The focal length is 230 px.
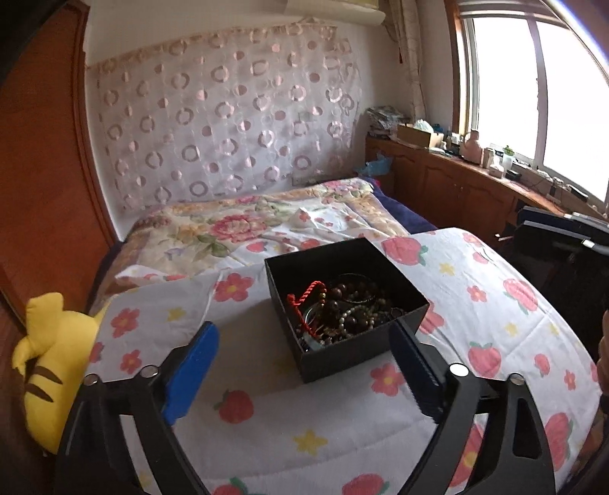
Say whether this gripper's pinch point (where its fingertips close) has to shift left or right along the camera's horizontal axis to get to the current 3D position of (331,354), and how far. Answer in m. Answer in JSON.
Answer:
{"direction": "right", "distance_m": 0.022}

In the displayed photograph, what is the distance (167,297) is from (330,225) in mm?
804

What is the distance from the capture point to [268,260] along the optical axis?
255 millimetres

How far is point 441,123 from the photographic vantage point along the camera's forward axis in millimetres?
1527

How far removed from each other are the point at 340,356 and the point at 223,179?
6.457 ft

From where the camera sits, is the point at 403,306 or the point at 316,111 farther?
the point at 316,111

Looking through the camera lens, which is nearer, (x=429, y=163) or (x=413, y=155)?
(x=429, y=163)

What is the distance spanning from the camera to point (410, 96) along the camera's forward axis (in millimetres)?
1597

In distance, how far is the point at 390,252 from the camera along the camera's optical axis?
14.01 inches

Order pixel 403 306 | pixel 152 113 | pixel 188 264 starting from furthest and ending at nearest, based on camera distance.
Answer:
pixel 152 113 > pixel 188 264 > pixel 403 306

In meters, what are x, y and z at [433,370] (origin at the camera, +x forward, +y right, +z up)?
(0.067, 0.046, -0.040)

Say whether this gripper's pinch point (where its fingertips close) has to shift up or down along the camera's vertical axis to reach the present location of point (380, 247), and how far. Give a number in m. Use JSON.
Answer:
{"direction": "up", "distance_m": 0.053}

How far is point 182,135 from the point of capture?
1.51 m

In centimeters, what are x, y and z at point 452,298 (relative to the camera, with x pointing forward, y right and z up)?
(26.6, 19.9, -5.3)

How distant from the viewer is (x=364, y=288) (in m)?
0.27

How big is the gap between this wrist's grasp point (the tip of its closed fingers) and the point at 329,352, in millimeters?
58

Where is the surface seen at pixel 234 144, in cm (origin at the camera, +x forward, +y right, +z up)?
(171.1, -57.7, 94.6)

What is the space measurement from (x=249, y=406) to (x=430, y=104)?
236.4 cm

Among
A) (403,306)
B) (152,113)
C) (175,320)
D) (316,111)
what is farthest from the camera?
(316,111)

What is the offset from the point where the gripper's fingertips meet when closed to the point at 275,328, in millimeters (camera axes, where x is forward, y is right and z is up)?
(120, -32, -42)

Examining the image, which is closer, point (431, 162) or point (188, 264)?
point (188, 264)

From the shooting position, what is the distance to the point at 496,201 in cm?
96.6

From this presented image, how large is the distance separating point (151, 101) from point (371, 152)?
2012mm

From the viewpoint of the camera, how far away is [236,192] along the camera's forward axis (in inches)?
76.90

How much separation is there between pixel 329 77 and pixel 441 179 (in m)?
1.27

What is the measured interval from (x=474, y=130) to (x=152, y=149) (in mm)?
2441

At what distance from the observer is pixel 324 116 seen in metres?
1.77
